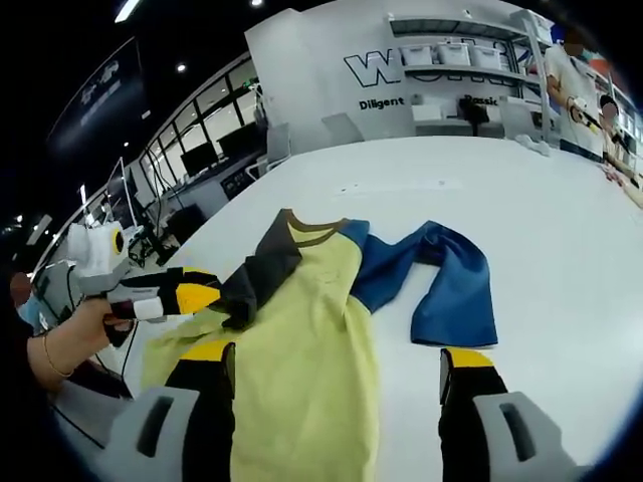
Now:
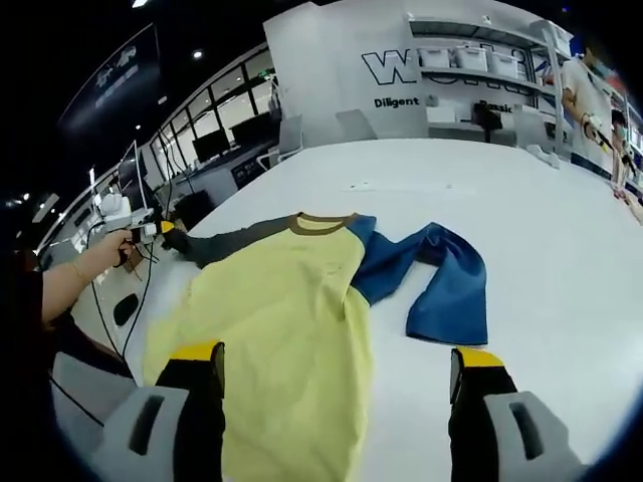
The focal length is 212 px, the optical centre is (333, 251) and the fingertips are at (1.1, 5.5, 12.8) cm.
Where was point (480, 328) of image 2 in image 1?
[488, 328]
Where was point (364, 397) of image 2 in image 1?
[372, 409]
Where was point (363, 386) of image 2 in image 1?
[370, 398]
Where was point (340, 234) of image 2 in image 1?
[334, 240]
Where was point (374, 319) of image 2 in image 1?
[376, 328]
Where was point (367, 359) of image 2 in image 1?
[372, 370]
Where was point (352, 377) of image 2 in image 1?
[358, 389]
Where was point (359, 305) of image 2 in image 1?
[360, 314]
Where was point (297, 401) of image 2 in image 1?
[303, 418]
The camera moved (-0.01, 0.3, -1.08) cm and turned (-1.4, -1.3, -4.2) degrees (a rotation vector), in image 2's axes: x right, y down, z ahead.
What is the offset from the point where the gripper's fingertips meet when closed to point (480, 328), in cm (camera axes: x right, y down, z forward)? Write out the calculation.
Match in image 1: (488, 328)
Lens distortion: too large to triangulate
Depth by eye: about 16.9 cm
Right of the camera: about 15.1 cm
Down from the camera: about 7.9 cm
From the fingertips = (right, down, depth) - fingertips = (15.1, 7.9, 16.9) - (1.1, 5.5, 12.8) = (14.0, 2.4, 4.1) cm
Between the fingers? no
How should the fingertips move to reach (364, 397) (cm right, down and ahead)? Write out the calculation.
Match in image 1: (372, 409)
Lens distortion: too large to triangulate
Depth by eye: about 14.8 cm
Right of the camera: about 2.6 cm
Down from the camera: about 12.4 cm
From the fingertips = (right, down, depth) - fingertips = (2.6, 12.4, 14.8) - (1.1, 5.5, 12.8) = (1.5, 6.9, 2.0) cm
Between the fingers? no
